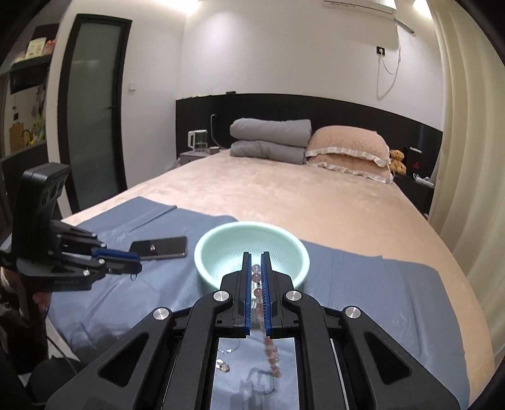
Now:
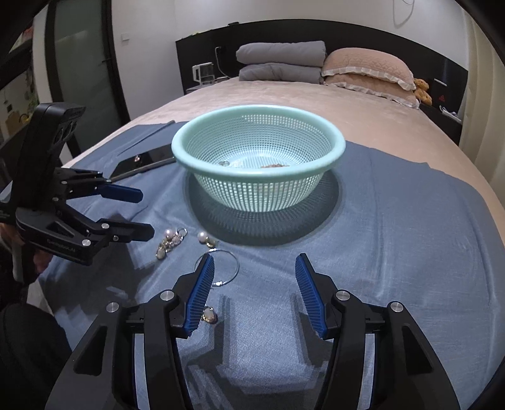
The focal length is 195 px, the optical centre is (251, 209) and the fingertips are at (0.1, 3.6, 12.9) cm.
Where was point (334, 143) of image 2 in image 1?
[302, 262]
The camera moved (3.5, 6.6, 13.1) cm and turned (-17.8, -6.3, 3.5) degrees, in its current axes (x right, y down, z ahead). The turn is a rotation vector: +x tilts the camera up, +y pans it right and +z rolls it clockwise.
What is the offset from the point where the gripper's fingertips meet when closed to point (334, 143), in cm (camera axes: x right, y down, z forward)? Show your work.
In image 1: (302, 262)
Lens distortion: too large to triangulate
Estimated depth ≈ 20.4 cm
Right of the camera ≈ 9.7 cm
Down from the camera ≈ -7.7 cm
From the fingertips = (right, down, depth) - fingertips = (9.7, -7.7, 20.4) - (0.1, 3.6, 12.9) = (9.6, -11.3, 7.5) cm
If I closed now, would that point be between the fingertips? no
